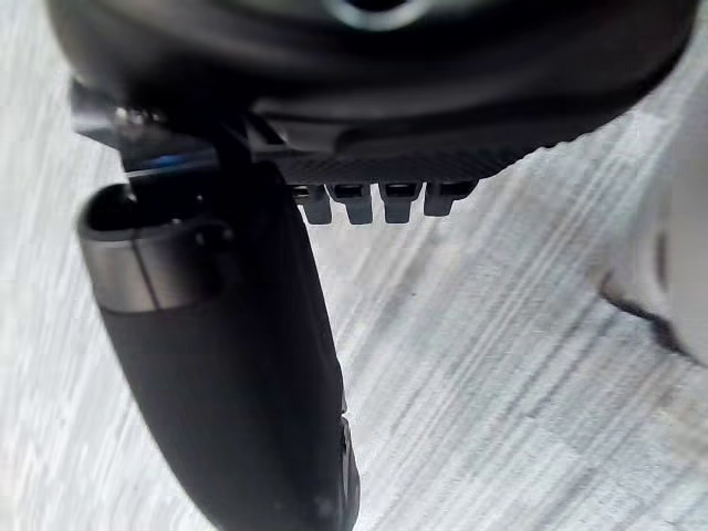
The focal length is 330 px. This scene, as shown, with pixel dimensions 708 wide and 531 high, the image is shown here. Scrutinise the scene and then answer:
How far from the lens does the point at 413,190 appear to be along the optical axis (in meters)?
0.112

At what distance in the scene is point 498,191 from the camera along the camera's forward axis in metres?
0.532

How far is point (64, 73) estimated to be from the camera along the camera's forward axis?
144.2 cm

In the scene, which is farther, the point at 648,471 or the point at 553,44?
the point at 648,471

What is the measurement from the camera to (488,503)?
531mm

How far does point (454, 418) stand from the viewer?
0.560 meters

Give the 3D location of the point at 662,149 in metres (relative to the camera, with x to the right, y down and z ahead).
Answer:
(0.397, -0.161, 0.433)

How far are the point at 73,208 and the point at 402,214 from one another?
1.708 m

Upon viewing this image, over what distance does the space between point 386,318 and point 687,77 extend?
550 mm

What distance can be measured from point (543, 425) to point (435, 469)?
0.199 metres

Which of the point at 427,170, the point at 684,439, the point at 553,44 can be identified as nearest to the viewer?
the point at 553,44

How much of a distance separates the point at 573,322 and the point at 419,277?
0.240m

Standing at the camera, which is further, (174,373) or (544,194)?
(544,194)

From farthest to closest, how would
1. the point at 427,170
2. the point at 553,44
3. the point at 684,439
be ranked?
1. the point at 684,439
2. the point at 427,170
3. the point at 553,44

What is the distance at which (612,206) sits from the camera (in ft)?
1.507

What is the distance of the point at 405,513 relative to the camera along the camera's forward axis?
60.0 centimetres

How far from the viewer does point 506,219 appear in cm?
52.6

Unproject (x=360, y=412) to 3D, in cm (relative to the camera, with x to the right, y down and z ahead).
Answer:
(-0.3, 27.6, 65.0)

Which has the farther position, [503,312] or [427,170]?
[503,312]

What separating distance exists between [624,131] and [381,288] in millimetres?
433

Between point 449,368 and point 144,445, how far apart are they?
3.407 ft

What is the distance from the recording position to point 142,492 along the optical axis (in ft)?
3.453

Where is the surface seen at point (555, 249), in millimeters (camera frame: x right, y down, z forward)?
(288, -32, 492)
